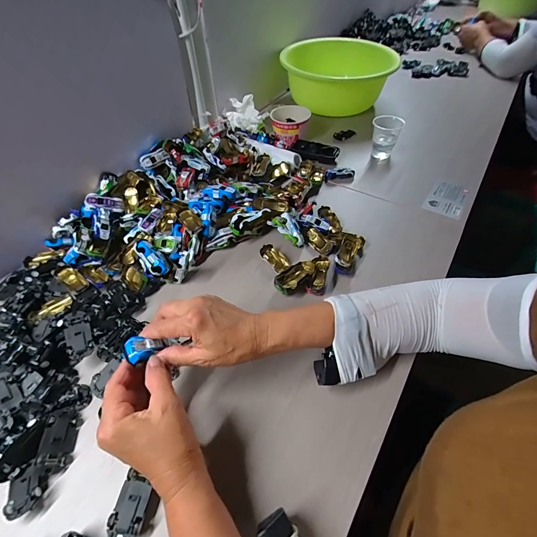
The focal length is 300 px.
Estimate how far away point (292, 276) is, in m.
0.460
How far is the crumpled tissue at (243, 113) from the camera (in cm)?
73.3
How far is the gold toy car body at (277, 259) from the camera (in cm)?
50.7
